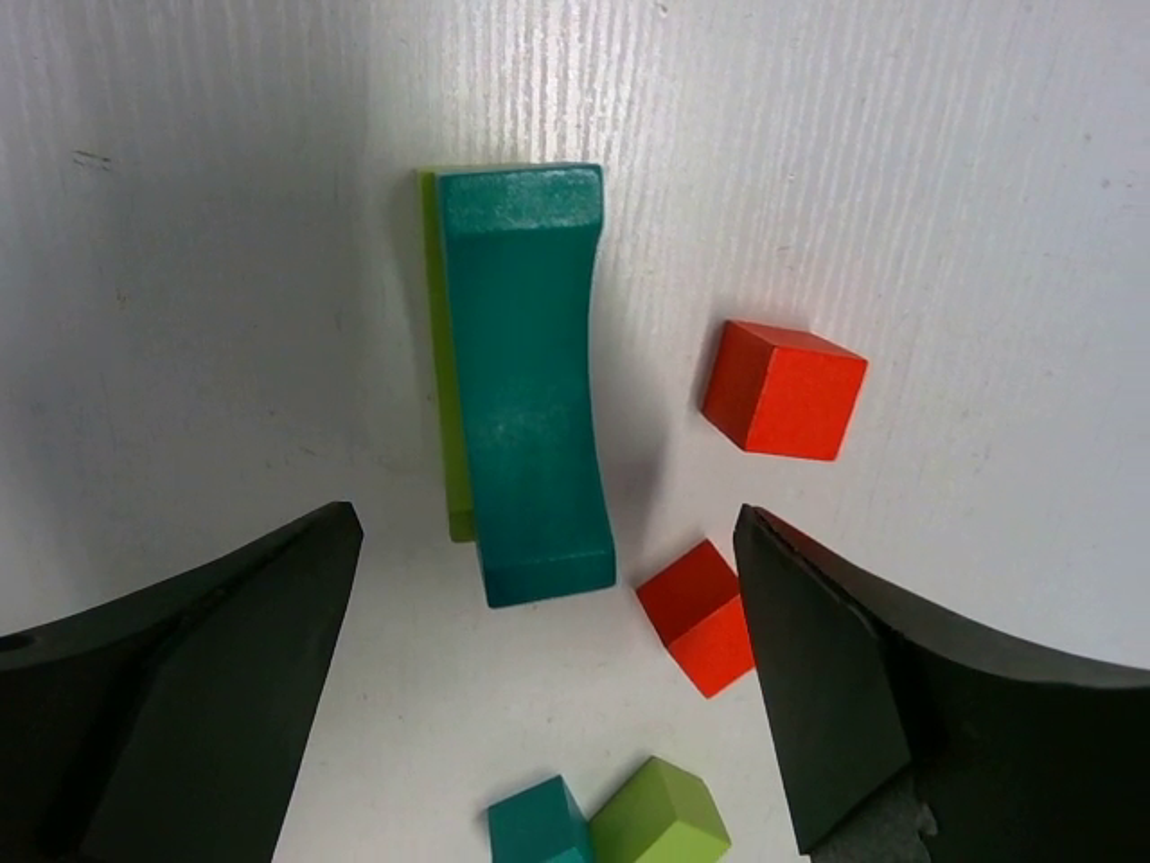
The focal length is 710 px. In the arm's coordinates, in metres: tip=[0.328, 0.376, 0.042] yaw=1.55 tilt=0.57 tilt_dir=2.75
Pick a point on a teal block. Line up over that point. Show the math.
Teal block: pixel (521, 225)
Where the gripper would land: (545, 520)
Error right in the picture ~ -0.007 m
Error up in the picture ~ 0.062 m
Picture right, in the arm's axes = (cos(yaw), sin(yaw)) = (cos(1.55), sin(1.55)) = (0.021, 1.000)
Picture up, in the arm's axes = (-sin(yaw), cos(yaw)) = (-1.000, 0.021)
Move = error right * picture right + error up * picture up = -0.007 * (0.021, 1.000) + 0.062 * (-1.000, 0.021) = (-0.062, -0.006) m
Target = tip + move = (0.328, 0.376) + (-0.062, -0.006) = (0.266, 0.370) m
Distance to move = sqrt((-0.062)**2 + (-0.006)**2) = 0.062 m
Lined up to begin with (within 0.02 m)? 0.062 >= 0.02, so no
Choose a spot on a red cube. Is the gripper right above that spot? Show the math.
Red cube: pixel (784, 387)
Where the gripper would land: (545, 520)
Error right in the picture ~ 0.053 m
Error up in the picture ~ 0.026 m
Picture right, in the arm's axes = (cos(yaw), sin(yaw)) = (cos(1.55), sin(1.55)) = (0.021, 1.000)
Picture up, in the arm's axes = (-sin(yaw), cos(yaw)) = (-1.000, 0.021)
Move = error right * picture right + error up * picture up = 0.053 * (0.021, 1.000) + 0.026 * (-1.000, 0.021) = (-0.025, 0.054) m
Target = tip + move = (0.328, 0.376) + (-0.025, 0.054) = (0.303, 0.430) m
Distance to move = sqrt((-0.025)**2 + 0.054**2) = 0.060 m
Lined up (within 0.02 m)? 0.060 >= 0.02, so no
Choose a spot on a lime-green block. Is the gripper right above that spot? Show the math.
Lime-green block: pixel (660, 818)
Where the gripper would land: (545, 520)
Error right in the picture ~ 0.035 m
Error up in the picture ~ -0.107 m
Picture right, in the arm's axes = (cos(yaw), sin(yaw)) = (cos(1.55), sin(1.55)) = (0.021, 1.000)
Picture up, in the arm's axes = (-sin(yaw), cos(yaw)) = (-1.000, 0.021)
Move = error right * picture right + error up * picture up = 0.035 * (0.021, 1.000) + (-0.107) * (-1.000, 0.021) = (0.108, 0.033) m
Target = tip + move = (0.328, 0.376) + (0.108, 0.033) = (0.436, 0.409) m
Distance to move = sqrt(0.108**2 + 0.033**2) = 0.113 m
Lined up (within 0.02 m)? 0.113 >= 0.02, so no
